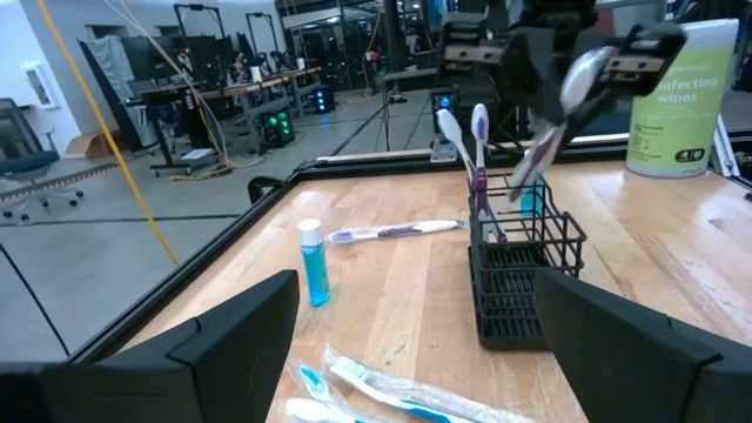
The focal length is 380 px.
Which one, the toothbrush @ (348, 369) or the white cap @ (309, 227), is farther from the gripper's fingertips? Answer: the white cap
Is the gripper positioned left of the holder @ (510, 327)? Return a boolean. Answer: true
Looking at the photo, should the gripper move up or down to decrease its distance from the holder @ (510, 327)? Answer: down
